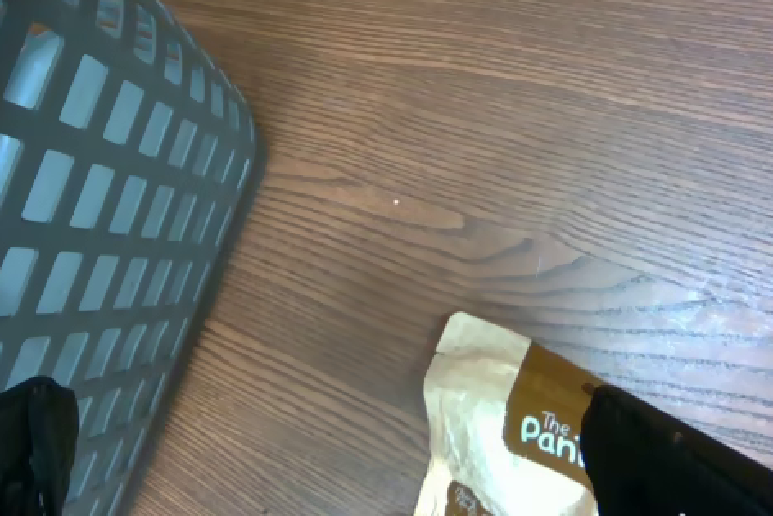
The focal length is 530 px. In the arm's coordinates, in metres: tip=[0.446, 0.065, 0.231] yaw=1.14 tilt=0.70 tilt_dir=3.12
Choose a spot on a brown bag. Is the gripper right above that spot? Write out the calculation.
Brown bag: at (503, 416)
Spot straight below the gripper: (444, 350)
Gap right in the image ≈ 0.029 m
Gap up in the image ≈ -0.030 m
Image right, in the arm's axes = (cos(yaw), sin(yaw)) = (cos(1.14), sin(1.14)) = (0.418, 0.909)
Image up, in the arm's axes = (-sin(yaw), cos(yaw)) = (-0.909, 0.418)
Move = gap right × image right + gap up × image up = 0.029 × (0.418, 0.909) + (-0.030) × (-0.909, 0.418) = (0.039, 0.014) m
New position = tip + move = (0.446, 0.065) + (0.039, 0.014) = (0.485, 0.079) m
Length of the move = √(0.039² + 0.014²) = 0.041 m
Lined up (within 0.02 m)? 0.041 ≥ 0.02, so no
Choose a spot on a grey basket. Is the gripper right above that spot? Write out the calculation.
Grey basket: at (45, 207)
Spot straight below the gripper: (444, 350)
Gap right in the image ≈ -0.122 m
Gap up in the image ≈ 0.054 m
Image right, in the arm's axes = (cos(yaw), sin(yaw)) = (cos(1.14), sin(1.14)) = (0.418, 0.909)
Image up, in the arm's axes = (-sin(yaw), cos(yaw)) = (-0.909, 0.418)
Move = gap right × image right + gap up × image up = -0.122 × (0.418, 0.909) + 0.054 × (-0.909, 0.418) = (-0.100, -0.088) m
New position = tip + move = (0.446, 0.065) + (-0.100, -0.088) = (0.346, -0.023) m
Length of the move = √((-0.100)² + (-0.088)²) = 0.133 m
Lined up (within 0.02 m)? 0.133 ≥ 0.02, so no
